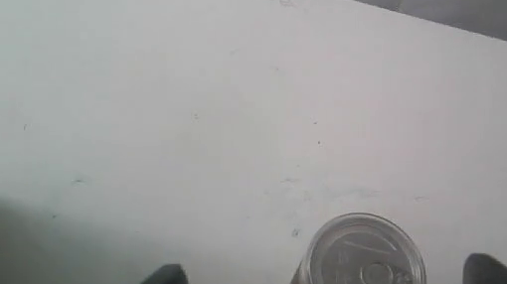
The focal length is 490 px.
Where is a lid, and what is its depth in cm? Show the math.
Location: (365, 266)
Opposite edges: (309, 272), (424, 272)
Apparent span = 424 - 309 = 115 px
Physical span ≈ 7.3 cm
Distance from the camera = focal length * physical span / apparent span = 490 * 7.3 / 115 = 31.1 cm
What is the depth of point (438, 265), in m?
0.440
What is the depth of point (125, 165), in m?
0.434
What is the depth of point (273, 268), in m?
0.411
